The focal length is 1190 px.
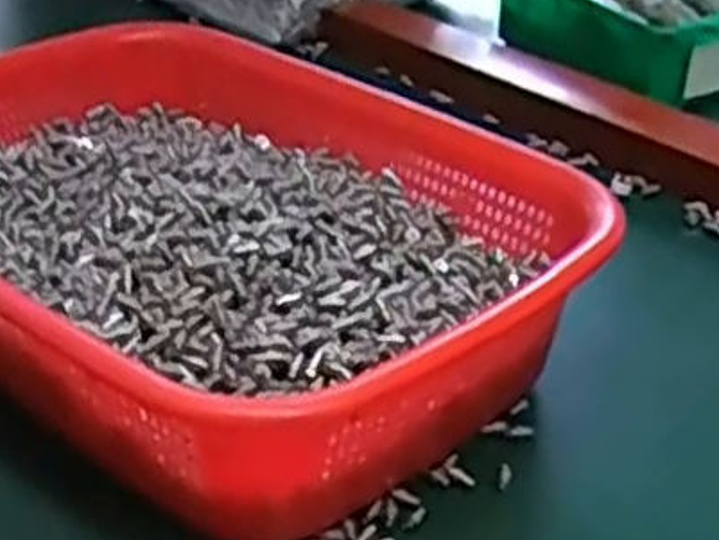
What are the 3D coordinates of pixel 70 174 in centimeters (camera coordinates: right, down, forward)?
(-12.1, -4.0, 49.3)

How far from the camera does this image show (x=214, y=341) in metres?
0.394

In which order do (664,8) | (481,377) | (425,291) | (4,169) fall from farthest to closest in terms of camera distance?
(664,8), (4,169), (425,291), (481,377)

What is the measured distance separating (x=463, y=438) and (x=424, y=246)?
8.3 cm

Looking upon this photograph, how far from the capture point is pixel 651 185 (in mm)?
600

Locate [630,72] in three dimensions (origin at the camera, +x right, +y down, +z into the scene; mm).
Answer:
(146, -106, 669)

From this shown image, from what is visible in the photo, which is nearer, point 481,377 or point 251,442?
point 251,442

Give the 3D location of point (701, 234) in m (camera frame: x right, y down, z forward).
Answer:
(0.157, -0.016, 0.570)

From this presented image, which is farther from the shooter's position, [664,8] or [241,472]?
[664,8]

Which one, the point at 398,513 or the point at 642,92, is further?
the point at 642,92

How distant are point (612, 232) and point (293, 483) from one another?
14.4 cm

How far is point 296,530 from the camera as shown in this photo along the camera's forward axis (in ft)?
1.222

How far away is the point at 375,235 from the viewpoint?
0.461m

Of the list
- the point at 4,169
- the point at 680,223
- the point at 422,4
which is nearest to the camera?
the point at 4,169

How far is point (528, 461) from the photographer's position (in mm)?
424

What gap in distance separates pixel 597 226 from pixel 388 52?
32.8 cm

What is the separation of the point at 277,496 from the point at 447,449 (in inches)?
3.16

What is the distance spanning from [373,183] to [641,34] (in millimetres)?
227

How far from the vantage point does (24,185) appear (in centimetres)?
49.1

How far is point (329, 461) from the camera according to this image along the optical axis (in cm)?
35.7

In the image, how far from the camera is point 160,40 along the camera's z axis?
0.562m

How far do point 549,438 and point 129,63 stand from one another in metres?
0.266

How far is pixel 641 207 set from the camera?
0.593 metres
